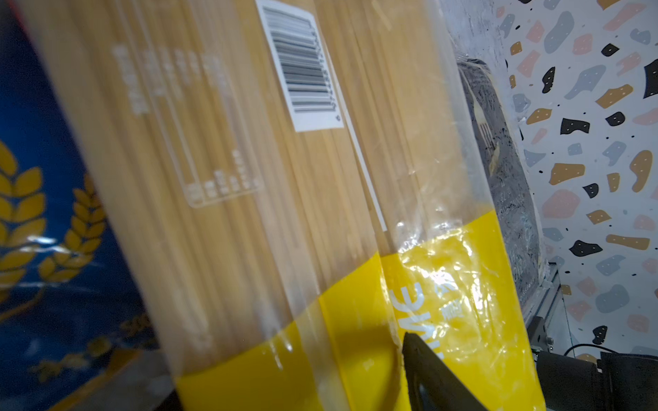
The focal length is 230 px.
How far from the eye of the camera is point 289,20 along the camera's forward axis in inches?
2.95

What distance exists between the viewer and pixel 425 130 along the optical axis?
99 mm

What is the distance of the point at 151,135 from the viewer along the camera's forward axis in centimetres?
5.0

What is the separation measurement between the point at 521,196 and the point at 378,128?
192 mm

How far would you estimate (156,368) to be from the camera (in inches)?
3.42

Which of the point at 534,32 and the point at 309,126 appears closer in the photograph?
the point at 309,126

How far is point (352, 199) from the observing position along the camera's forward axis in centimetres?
8.6

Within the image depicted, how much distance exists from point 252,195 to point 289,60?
4.2 centimetres

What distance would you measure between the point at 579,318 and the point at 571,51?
0.51 m

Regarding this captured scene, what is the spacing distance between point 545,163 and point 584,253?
186 millimetres

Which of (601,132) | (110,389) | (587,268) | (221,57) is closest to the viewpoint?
(221,57)

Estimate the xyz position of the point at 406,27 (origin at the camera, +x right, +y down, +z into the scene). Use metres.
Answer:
(0.029, -0.064, 0.094)

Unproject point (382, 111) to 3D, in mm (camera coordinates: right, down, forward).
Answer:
(21, -34, 94)

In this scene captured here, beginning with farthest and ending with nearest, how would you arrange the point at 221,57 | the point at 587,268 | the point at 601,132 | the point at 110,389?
the point at 587,268 → the point at 601,132 → the point at 110,389 → the point at 221,57

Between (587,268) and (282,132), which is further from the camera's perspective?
(587,268)

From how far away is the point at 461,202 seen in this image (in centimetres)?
10.4

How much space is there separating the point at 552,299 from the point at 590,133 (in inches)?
12.13

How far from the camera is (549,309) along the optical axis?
448mm

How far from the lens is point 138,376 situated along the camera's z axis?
0.274 ft

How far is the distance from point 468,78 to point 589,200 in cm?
49.0

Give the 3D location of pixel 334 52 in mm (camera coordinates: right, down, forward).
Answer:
(2, -52, 89)

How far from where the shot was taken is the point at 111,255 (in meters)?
0.07

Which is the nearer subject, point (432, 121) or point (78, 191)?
point (78, 191)
